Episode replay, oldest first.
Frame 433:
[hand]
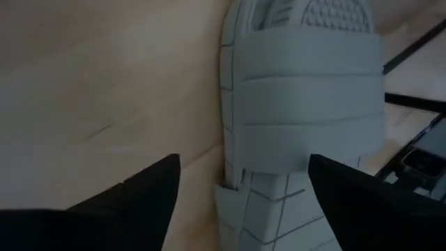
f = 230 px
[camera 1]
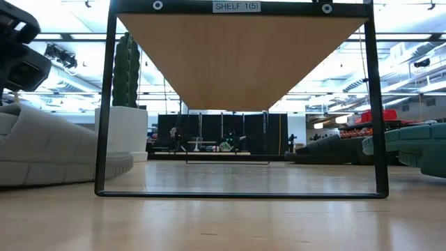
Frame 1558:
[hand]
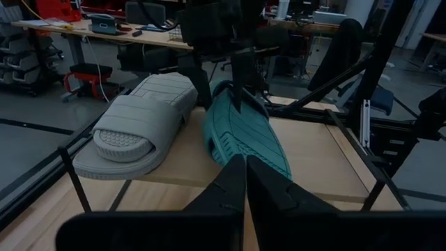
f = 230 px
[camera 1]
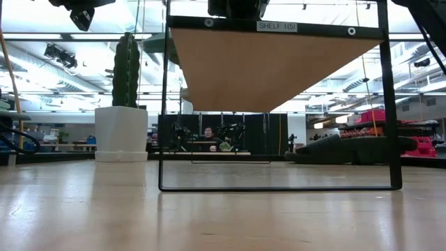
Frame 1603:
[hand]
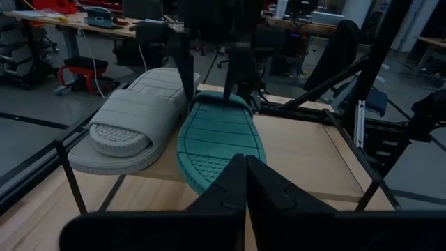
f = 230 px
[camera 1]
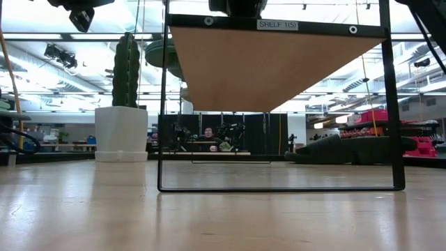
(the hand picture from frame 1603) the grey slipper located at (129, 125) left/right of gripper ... left
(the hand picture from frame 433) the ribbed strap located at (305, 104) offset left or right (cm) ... 3 to the right
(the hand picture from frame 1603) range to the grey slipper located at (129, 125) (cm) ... 30
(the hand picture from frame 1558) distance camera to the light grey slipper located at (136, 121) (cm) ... 31
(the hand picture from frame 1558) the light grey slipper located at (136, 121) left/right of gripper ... left
